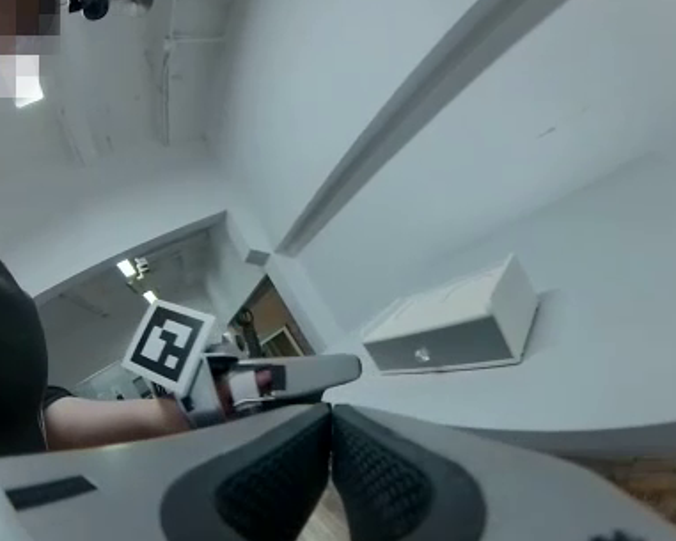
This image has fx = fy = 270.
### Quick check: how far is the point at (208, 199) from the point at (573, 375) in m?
2.78 m.

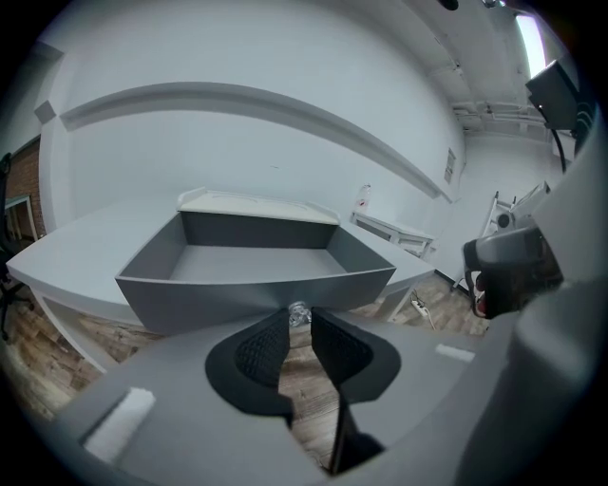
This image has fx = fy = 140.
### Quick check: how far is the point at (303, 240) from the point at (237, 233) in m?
0.10 m.

